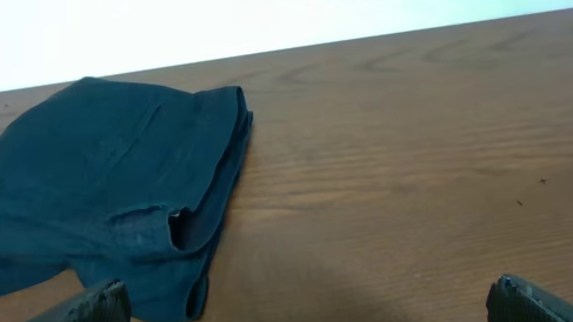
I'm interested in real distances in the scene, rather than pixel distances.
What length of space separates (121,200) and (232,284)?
10.6cm

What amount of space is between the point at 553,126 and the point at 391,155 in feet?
0.571

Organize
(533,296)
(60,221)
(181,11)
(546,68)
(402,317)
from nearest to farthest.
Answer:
(533,296)
(402,317)
(60,221)
(546,68)
(181,11)

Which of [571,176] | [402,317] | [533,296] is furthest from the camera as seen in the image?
[571,176]

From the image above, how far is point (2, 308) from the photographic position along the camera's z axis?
28.6 cm

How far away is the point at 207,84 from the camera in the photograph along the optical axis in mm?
530

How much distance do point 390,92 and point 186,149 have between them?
254 mm

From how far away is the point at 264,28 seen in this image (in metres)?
0.569

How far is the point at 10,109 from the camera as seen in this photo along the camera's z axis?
0.532m

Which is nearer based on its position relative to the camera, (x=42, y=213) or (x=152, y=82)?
(x=42, y=213)

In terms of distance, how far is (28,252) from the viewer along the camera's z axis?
0.840 feet

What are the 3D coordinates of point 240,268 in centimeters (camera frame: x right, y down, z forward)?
(-3.4, 8.0, 28.7)

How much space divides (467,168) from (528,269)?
0.110m

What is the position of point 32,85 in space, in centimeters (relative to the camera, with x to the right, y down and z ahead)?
(-37.2, -11.1, 58.0)

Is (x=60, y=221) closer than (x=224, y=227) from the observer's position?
Yes

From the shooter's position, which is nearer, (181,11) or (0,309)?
(0,309)

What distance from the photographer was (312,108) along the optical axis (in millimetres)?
449

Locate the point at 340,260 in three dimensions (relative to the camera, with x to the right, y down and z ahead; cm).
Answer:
(4.0, 7.4, 28.1)

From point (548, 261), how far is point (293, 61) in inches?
16.02

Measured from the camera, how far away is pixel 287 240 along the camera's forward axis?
0.302 metres

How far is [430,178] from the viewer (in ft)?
1.106

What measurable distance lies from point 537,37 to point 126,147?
568mm

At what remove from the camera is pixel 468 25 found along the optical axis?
0.590 metres
